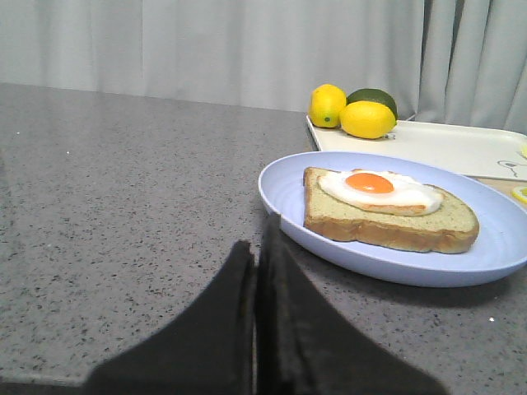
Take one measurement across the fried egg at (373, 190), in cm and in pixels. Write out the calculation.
Real span ~ 10.3 cm
Endpoints: (319, 183), (442, 199)
Span in pixels = sqrt((442 - 319)**2 + (199 - 183)**2) = 124 px
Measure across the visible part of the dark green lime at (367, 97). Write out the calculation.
Real span ~ 7.5 cm
Endpoints: (352, 93), (396, 107)
Span in pixels = sqrt((396 - 352)**2 + (107 - 93)**2) = 46 px
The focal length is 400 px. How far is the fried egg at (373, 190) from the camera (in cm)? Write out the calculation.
Distance from the camera = focal length * real span / span in pixels = 400 * 10.3 / 124 = 33.2 cm
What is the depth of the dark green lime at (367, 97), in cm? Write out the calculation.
Distance from the camera = focal length * real span / span in pixels = 400 * 7.5 / 46 = 65.2 cm
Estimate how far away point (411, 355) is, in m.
0.22
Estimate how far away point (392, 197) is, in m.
0.33
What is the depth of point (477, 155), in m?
0.60
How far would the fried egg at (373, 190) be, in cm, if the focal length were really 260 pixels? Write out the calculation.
Distance from the camera = focal length * real span / span in pixels = 260 * 10.3 / 124 = 21.6 cm
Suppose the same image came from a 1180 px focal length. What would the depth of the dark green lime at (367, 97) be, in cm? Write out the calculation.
Distance from the camera = focal length * real span / span in pixels = 1180 * 7.5 / 46 = 192.4 cm
